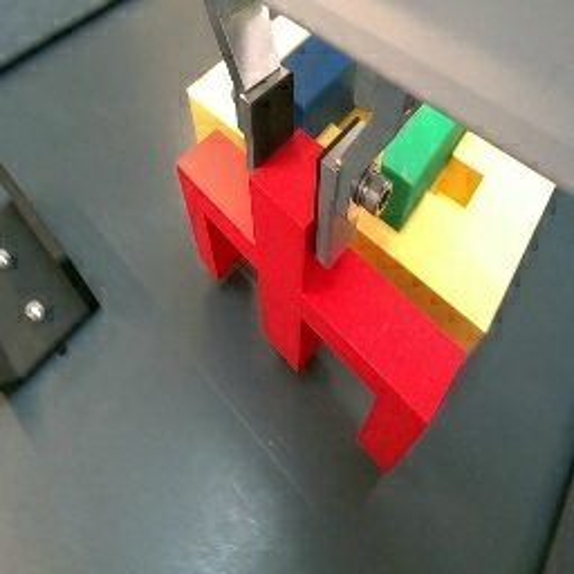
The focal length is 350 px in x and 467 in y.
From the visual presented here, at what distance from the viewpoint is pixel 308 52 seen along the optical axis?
23.0 cm

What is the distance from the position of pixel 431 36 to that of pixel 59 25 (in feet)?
1.517

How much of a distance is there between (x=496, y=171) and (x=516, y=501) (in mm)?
147

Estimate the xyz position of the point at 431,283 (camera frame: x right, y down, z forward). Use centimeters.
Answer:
(8.1, -0.1, 18.7)

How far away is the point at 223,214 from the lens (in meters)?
0.189

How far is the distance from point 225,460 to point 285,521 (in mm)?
43

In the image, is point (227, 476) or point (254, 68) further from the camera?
point (227, 476)

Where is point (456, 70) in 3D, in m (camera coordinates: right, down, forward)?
(0.032, -0.029, 0.063)

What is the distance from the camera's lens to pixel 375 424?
17.7 cm

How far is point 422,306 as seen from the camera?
19.7 cm

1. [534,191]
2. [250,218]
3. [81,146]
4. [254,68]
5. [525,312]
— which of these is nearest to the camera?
[254,68]

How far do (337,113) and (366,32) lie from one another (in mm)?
178

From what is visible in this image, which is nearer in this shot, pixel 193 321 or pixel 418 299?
pixel 418 299

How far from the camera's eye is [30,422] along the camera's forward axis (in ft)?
0.708

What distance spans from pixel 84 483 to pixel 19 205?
139 mm

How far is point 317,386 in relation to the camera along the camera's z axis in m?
0.222

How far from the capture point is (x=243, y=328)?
24.0cm

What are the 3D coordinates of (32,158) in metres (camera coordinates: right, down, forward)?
(-0.224, -0.087, 0.313)

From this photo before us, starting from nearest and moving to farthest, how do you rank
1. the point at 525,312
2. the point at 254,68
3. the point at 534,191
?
the point at 254,68 < the point at 534,191 < the point at 525,312

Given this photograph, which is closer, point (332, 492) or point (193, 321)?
point (332, 492)

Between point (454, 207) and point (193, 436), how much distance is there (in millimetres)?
187

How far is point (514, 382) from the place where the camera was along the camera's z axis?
221 mm

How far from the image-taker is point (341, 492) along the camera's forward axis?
0.197m
